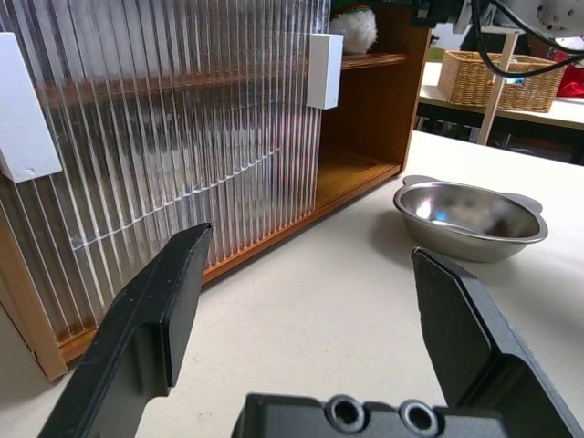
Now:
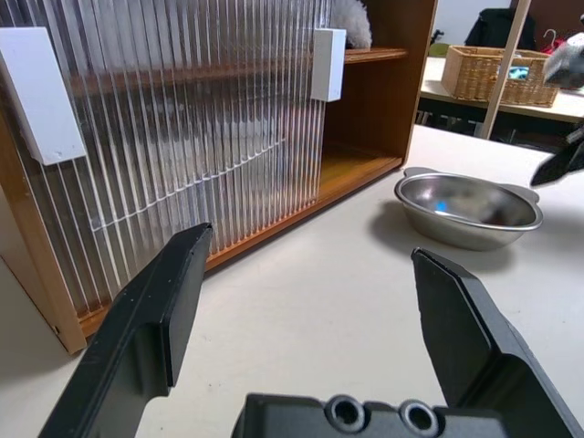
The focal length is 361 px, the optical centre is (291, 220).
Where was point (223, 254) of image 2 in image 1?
[215, 269]
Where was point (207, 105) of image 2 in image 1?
[197, 114]
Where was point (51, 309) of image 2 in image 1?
[28, 335]
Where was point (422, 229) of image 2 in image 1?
[423, 240]
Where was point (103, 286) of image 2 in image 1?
[85, 307]
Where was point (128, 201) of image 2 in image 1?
[112, 217]
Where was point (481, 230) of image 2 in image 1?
[483, 241]
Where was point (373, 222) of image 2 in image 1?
[372, 233]
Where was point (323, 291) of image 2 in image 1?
[320, 308]
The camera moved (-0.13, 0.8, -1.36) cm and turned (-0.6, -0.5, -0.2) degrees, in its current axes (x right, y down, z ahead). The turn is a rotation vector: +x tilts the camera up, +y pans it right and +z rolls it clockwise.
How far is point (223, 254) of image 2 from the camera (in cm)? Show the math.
In image 1: (215, 269)
Lens distortion: small
With the camera's turn undone = (215, 269) rotated by (0.6, 0.5, 0.2) degrees = (218, 265)
Disparity in y = 265 − 254 = 11 px
Pixels from centre = 265 − 220 = 45 px
Depth = (focal length × move down − pixels from centre × move ahead) / disparity = (361 × 0.8 − 45 × (-1.36)) / 11 = (288.8 − (-61.2)) / 11 = 350 / 11 = 31.8 cm
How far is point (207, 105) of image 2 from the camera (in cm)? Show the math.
In image 1: (197, 114)
Lens distortion: small
With the camera's turn undone = (197, 114) rotated by (0.6, 0.5, 0.2) degrees = (200, 110)
Disparity in x = 200 − 207 = -7 px, too small to triangulate
Estimated depth ≈ 25.2 cm
